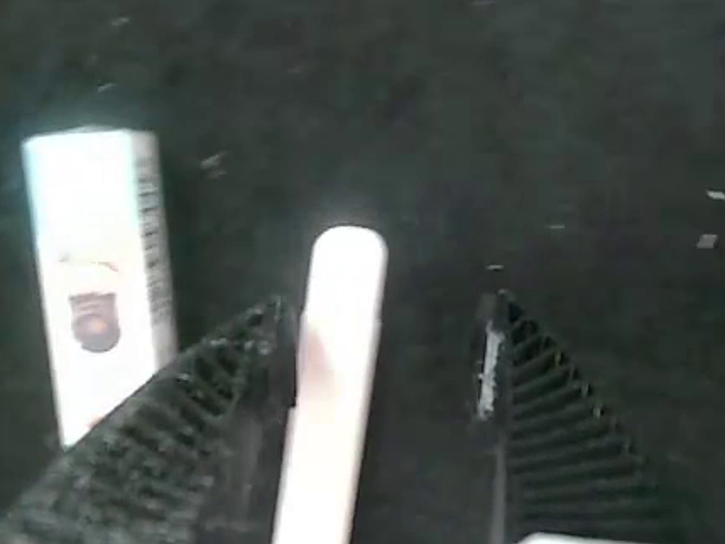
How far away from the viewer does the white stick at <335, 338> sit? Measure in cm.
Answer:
12.9 cm
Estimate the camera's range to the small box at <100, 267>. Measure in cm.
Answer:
12.3 cm
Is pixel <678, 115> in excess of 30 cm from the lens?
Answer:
No
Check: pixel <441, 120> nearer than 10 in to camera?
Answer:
Yes
